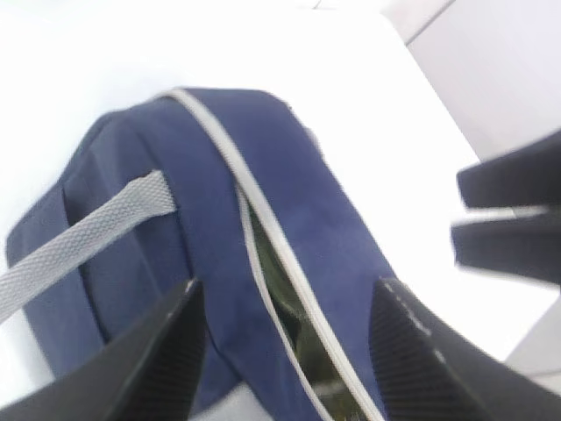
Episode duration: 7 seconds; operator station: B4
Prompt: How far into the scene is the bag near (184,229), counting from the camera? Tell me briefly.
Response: 180 mm, roughly.

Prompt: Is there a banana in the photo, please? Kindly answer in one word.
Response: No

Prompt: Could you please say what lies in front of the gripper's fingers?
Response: A dark blue fabric item with light grey trim, which looks like a bag, lies in front of the fingers.

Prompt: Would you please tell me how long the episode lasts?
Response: The episode lasts 7 seconds.

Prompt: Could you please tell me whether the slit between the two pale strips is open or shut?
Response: The slit is open, with a gap showing between the strips.

